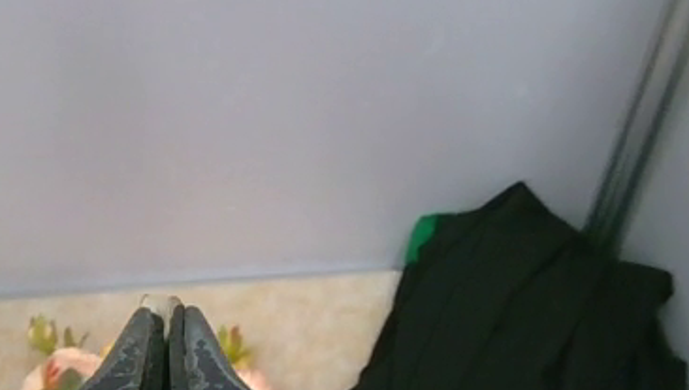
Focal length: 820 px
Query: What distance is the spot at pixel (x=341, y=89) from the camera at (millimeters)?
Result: roughly 708 mm
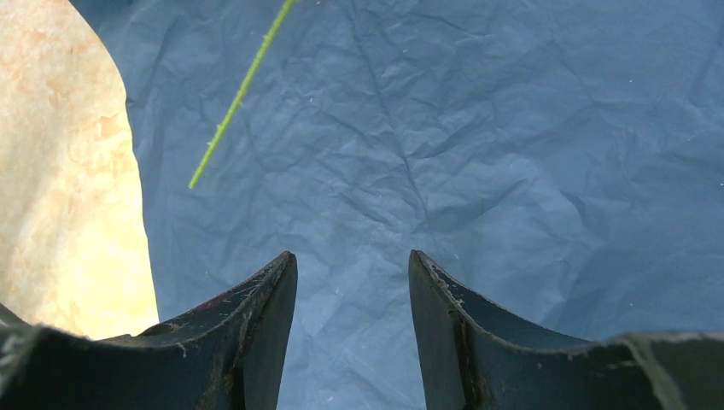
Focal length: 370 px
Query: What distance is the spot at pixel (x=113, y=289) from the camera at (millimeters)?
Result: roughly 374 mm
